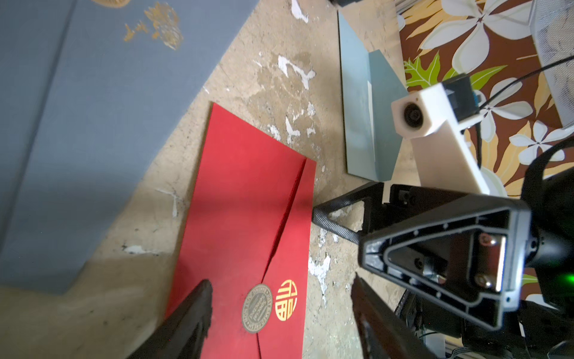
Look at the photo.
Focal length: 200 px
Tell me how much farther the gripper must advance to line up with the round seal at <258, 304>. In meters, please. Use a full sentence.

Projected onto the approach axis, the distance from the fingertips to the round seal at <258, 304> comes to 0.02 metres.

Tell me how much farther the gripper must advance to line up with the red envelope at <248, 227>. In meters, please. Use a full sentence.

Projected onto the approach axis, the distance from the fingertips to the red envelope at <248, 227> comes to 0.04 metres.

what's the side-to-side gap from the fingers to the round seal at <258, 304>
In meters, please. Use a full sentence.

The lateral offset of the round seal at <258, 304> from the gripper fingertips is 0.02 metres left.

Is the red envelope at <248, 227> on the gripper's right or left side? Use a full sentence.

To reach the red envelope at <248, 227>, the hand has to go left.

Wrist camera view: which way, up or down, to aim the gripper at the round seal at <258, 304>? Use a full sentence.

For the jaws to point directly at the round seal at <258, 304>, the camera frame direction is down.

